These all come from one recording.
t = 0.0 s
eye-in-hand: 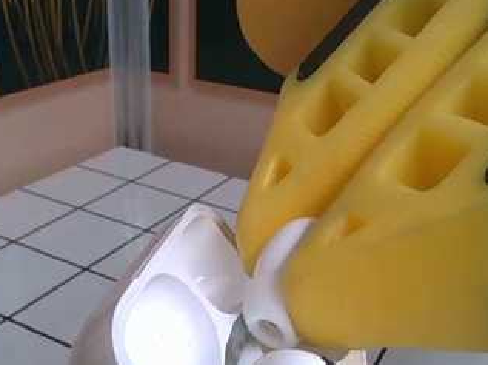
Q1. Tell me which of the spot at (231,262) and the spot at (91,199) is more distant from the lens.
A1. the spot at (91,199)

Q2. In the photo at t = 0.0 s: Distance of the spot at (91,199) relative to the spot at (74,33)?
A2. about 23.5 centimetres

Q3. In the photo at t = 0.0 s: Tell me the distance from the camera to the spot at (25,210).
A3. about 72.6 centimetres

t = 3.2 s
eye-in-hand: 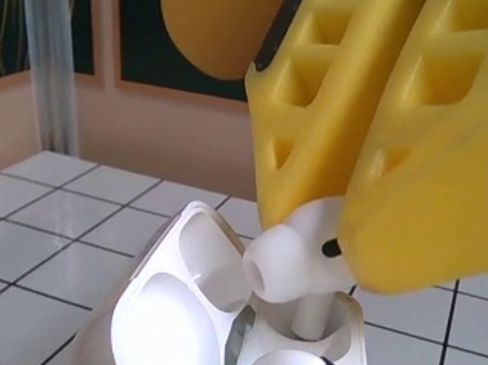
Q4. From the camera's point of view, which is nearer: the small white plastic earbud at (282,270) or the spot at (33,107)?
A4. the small white plastic earbud at (282,270)

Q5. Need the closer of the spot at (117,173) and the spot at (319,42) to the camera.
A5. the spot at (319,42)

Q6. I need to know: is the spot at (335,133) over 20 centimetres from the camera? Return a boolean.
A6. false

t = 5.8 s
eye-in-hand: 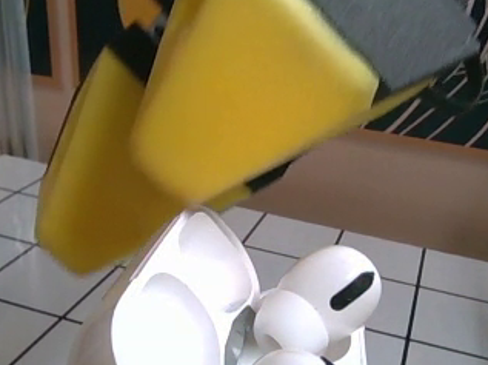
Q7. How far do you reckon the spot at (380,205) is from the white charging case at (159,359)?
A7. about 73.8 centimetres

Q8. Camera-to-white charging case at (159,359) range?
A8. about 7.5 centimetres

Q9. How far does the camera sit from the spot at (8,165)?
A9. about 85.4 centimetres

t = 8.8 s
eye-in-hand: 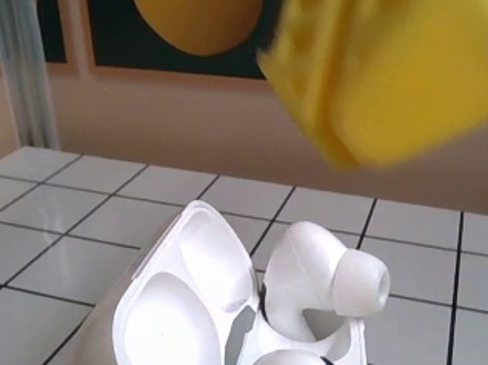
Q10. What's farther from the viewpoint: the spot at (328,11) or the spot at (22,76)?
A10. the spot at (22,76)

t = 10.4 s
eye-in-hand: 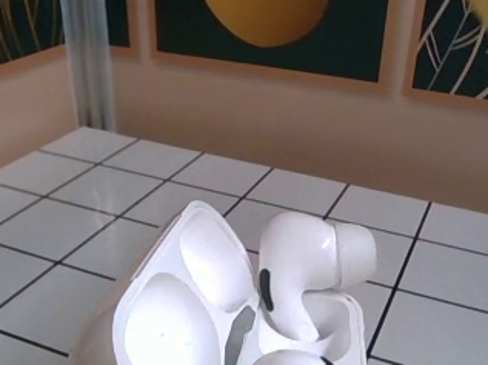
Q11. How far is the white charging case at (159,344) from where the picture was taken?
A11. about 7.3 centimetres

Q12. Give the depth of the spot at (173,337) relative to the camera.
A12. about 7.6 centimetres

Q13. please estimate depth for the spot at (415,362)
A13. about 45.9 centimetres

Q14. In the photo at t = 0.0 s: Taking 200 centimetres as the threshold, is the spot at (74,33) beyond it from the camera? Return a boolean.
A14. false

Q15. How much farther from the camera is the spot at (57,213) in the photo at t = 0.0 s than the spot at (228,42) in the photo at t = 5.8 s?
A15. 62.5 centimetres

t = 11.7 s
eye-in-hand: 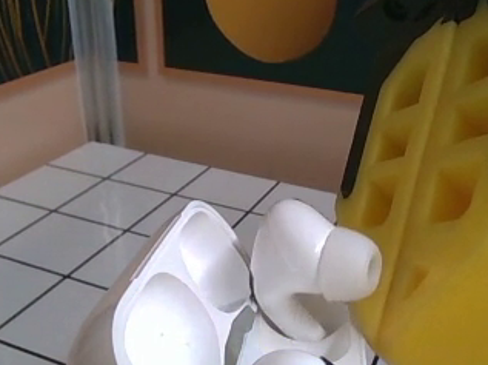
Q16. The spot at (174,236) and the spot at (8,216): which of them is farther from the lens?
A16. the spot at (8,216)

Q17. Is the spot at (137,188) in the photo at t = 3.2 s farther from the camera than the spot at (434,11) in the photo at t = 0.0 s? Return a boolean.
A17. true

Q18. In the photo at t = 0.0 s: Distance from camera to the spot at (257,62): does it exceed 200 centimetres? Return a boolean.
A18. false

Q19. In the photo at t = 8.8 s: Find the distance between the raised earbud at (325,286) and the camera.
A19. about 10.4 centimetres

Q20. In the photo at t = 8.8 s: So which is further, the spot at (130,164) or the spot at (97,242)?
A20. the spot at (130,164)

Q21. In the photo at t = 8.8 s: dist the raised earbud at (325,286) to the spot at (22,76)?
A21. about 84.4 centimetres

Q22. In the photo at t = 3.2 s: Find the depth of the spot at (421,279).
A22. about 9.2 centimetres

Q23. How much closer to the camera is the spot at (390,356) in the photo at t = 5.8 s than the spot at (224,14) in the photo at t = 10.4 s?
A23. 27.9 centimetres

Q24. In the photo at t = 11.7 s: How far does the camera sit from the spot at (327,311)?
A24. about 9.9 centimetres

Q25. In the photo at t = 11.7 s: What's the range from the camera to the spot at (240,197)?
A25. about 74.1 centimetres

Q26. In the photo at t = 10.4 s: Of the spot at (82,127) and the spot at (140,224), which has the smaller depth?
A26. the spot at (140,224)

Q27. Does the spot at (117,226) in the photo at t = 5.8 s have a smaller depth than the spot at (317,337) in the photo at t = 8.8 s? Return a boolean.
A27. false

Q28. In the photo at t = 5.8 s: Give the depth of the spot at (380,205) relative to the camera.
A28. about 78.8 centimetres

